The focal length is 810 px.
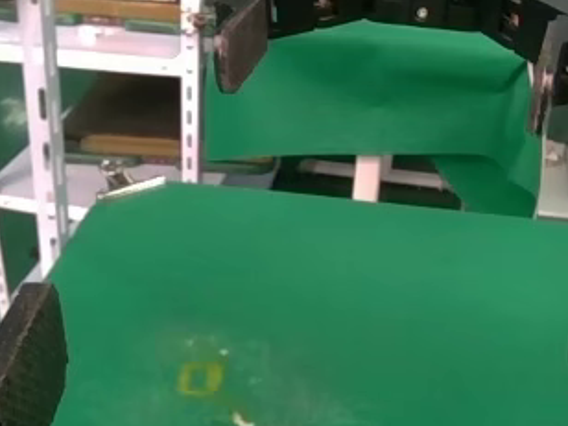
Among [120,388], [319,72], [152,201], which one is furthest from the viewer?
[319,72]

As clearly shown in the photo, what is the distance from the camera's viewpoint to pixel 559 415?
1.879ft

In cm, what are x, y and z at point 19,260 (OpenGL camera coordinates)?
(-70.4, -12.9, -210.7)

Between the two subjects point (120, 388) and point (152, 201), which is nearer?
point (120, 388)

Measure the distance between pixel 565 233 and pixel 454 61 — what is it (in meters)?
0.665

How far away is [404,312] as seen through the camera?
659 millimetres

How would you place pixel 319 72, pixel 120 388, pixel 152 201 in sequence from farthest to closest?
pixel 319 72 → pixel 152 201 → pixel 120 388

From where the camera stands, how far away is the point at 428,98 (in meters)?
1.466

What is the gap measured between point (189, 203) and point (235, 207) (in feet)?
0.147

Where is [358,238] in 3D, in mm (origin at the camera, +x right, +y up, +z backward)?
(69, -25, -753)

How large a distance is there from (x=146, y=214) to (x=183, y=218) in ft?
0.114

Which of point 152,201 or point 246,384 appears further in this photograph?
point 152,201

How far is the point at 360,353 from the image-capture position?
61.2 centimetres

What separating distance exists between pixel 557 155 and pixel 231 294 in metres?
1.709

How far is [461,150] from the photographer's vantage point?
1.457m

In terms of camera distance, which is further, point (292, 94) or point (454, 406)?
point (292, 94)

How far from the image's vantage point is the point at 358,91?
150.3cm

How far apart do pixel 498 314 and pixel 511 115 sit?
2.435ft

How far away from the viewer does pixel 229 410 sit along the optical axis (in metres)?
0.549

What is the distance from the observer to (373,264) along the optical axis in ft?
2.358

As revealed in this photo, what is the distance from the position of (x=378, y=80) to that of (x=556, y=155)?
0.891 m

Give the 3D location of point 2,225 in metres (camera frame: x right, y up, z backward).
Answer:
(-0.793, -0.038, -2.236)

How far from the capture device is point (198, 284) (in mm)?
668
